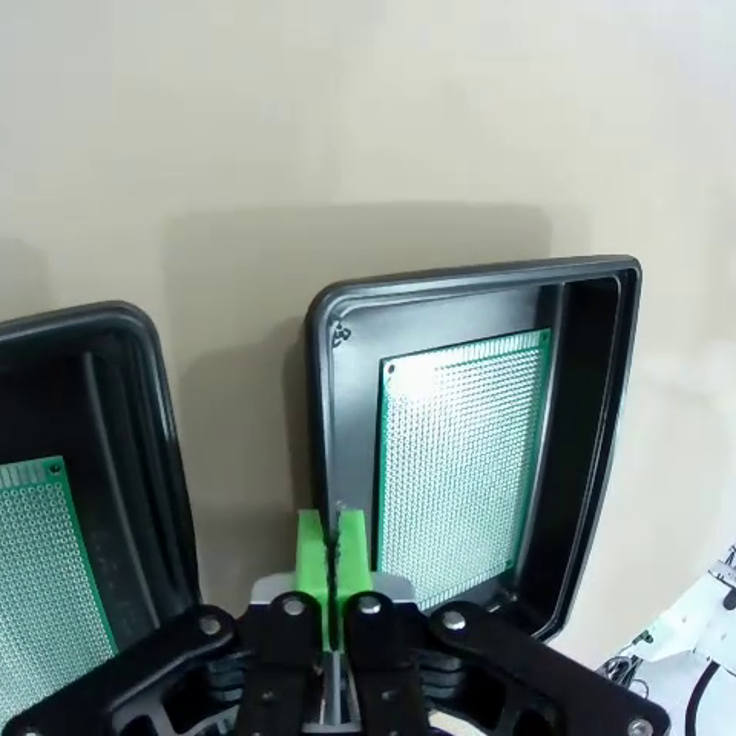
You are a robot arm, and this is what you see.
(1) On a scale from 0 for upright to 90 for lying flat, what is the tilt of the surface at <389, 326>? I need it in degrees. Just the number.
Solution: 90
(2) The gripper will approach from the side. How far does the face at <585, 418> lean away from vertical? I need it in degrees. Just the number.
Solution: 14
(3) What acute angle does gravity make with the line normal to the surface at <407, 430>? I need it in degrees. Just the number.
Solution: 2
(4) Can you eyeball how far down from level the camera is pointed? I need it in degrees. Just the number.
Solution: 53
